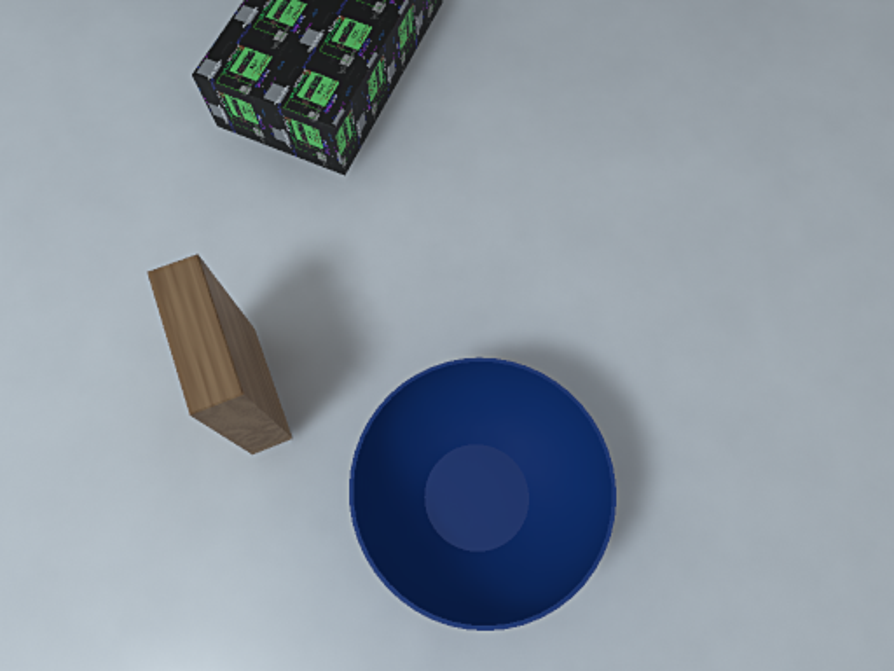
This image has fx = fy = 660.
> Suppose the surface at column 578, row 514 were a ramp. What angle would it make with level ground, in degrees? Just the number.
57
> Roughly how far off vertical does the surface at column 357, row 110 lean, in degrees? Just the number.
1
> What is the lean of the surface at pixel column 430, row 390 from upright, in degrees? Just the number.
24
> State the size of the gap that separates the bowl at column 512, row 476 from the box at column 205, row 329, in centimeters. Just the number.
5.1
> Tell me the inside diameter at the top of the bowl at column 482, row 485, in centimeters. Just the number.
13.6
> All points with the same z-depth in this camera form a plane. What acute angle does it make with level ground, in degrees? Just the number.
20
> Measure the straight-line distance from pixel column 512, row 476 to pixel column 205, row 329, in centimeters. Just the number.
20.0
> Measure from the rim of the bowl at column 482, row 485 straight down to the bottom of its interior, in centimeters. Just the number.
5.7
